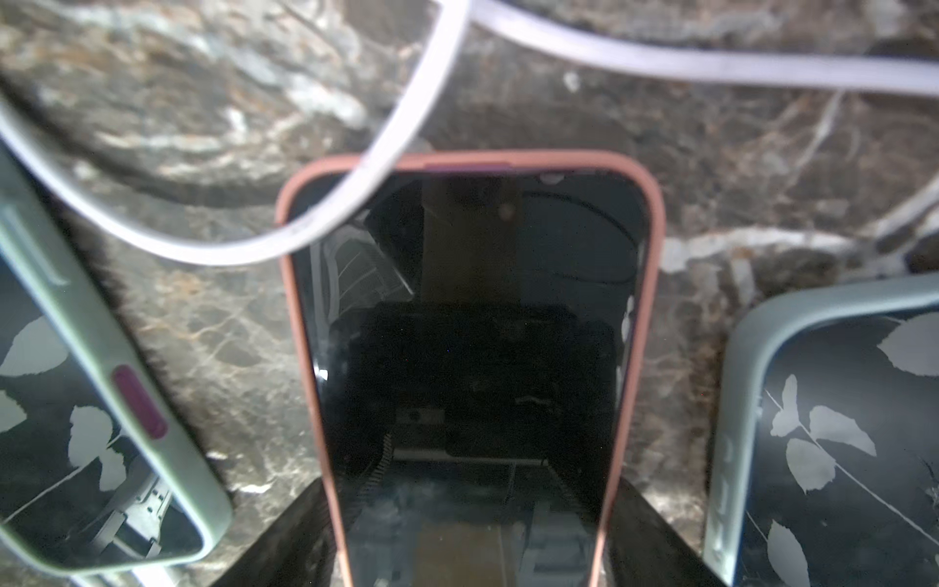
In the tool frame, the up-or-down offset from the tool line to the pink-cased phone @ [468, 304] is 54 millimetres up.
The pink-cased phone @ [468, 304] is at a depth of 73 millimetres.
